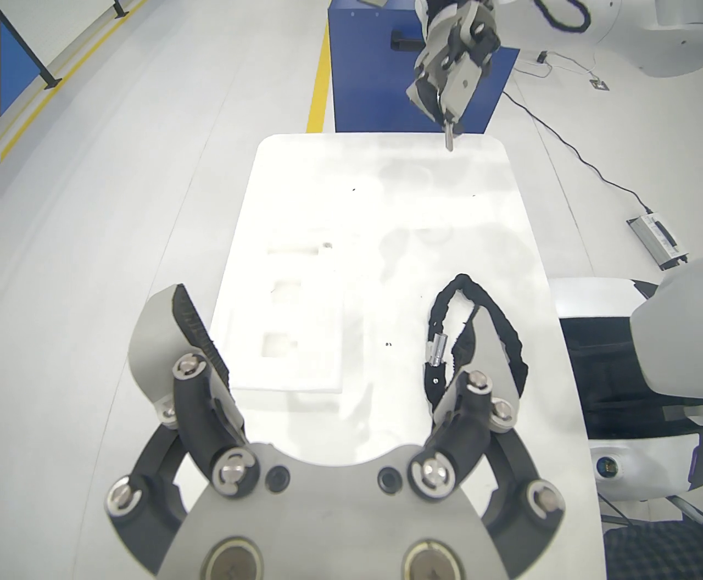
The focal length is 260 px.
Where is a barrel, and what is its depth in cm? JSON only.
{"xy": [436, 351], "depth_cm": 38.2}
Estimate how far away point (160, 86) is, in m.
1.877
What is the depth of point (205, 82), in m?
1.855
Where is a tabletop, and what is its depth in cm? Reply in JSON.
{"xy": [439, 219], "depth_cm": 52.7}
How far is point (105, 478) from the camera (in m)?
0.868
